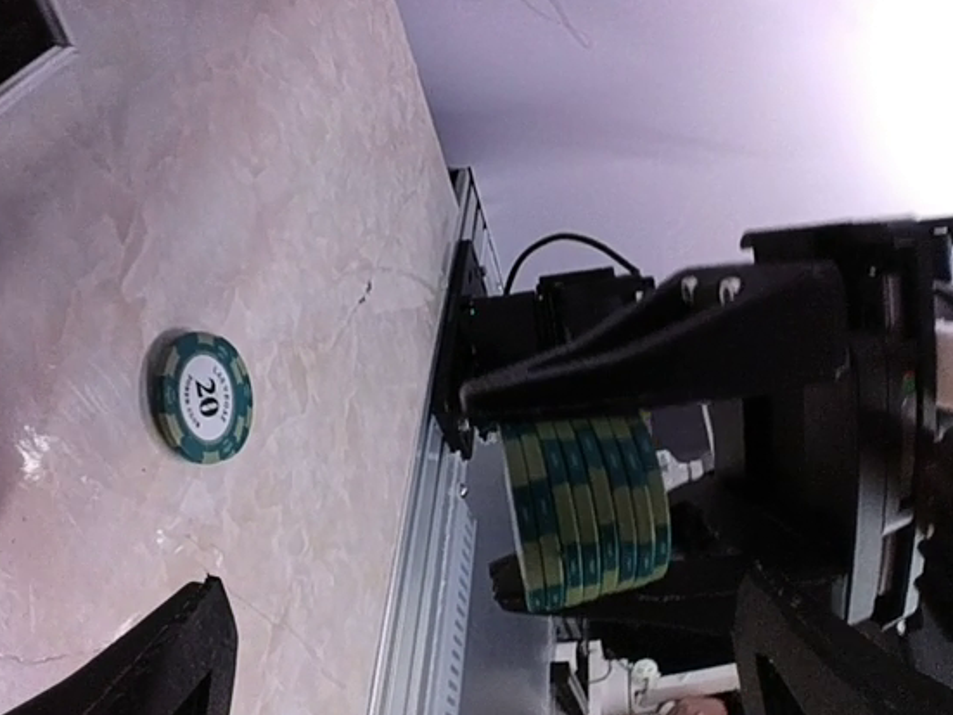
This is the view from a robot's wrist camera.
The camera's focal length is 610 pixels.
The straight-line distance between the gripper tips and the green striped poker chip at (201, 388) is 114mm.
